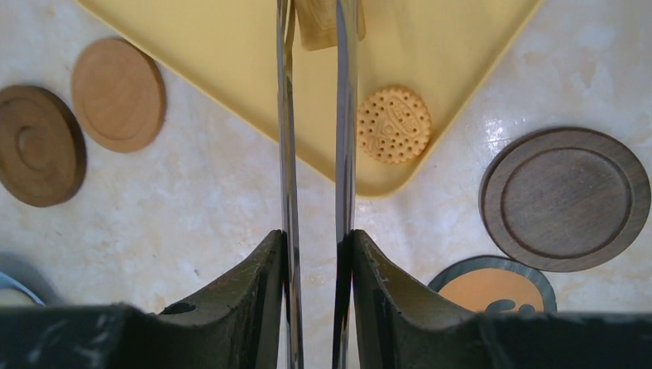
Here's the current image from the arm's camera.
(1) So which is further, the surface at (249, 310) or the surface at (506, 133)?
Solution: The surface at (506, 133) sits farther back.
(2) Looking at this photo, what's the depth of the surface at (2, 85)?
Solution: It's roughly 328 mm from the lens.
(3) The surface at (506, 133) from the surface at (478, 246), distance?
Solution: Straight line: 76 mm.
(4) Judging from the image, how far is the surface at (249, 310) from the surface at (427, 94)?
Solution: Roughly 189 mm.
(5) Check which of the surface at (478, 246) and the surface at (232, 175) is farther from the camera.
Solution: The surface at (232, 175) is further away.
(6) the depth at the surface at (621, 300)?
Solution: It's roughly 219 mm from the lens.
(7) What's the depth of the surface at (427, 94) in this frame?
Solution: The depth is 224 mm.
